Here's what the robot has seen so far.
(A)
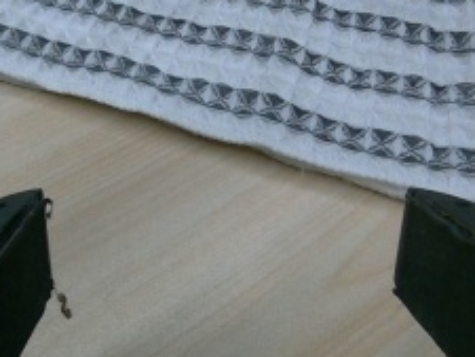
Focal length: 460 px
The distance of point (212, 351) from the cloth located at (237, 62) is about 11.2 centimeters.
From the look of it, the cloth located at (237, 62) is 18.6 centimeters from the camera.
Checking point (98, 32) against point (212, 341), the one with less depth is point (212, 341).
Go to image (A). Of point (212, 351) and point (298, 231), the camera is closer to point (212, 351).
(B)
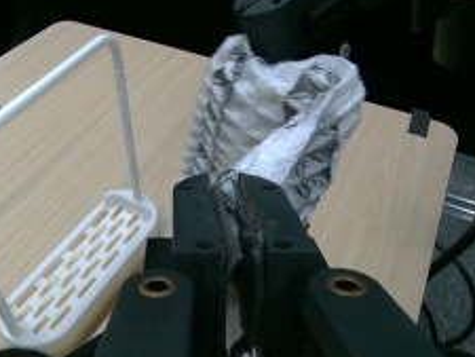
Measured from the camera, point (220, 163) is 16.2 centimeters away.
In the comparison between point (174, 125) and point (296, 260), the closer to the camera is point (296, 260).
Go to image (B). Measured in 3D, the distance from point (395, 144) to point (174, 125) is 25.0 centimeters.
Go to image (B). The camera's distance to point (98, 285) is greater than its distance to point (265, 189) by 24.6 centimeters.
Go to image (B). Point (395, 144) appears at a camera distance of 53.1 centimeters.
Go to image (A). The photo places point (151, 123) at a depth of 17.2 centimeters.
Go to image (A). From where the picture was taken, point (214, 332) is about 13.1 centimeters away.
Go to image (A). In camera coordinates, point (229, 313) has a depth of 13.4 centimeters.
